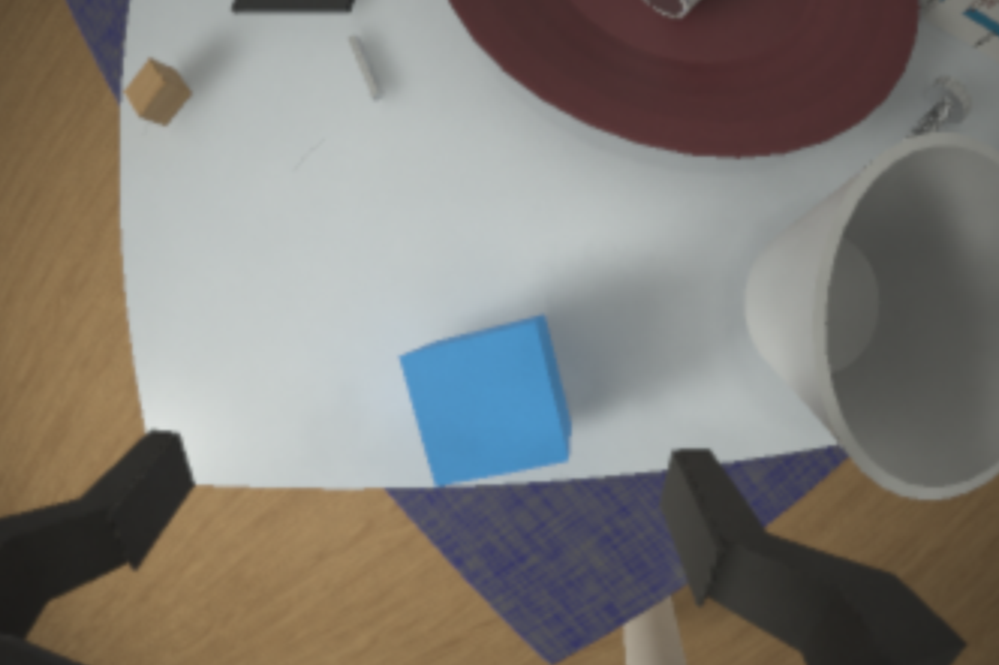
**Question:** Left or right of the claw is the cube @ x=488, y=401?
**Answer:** The lateral correction needed for the cube @ x=488, y=401 is to the right.

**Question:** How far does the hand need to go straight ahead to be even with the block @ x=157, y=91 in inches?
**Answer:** To be level with the block @ x=157, y=91, the gripper must still advance 5.0 inches.

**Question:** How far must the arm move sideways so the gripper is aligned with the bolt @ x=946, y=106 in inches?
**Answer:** Taken left-right from the claw, the bolt @ x=946, y=106 is located 7.5 inches right.

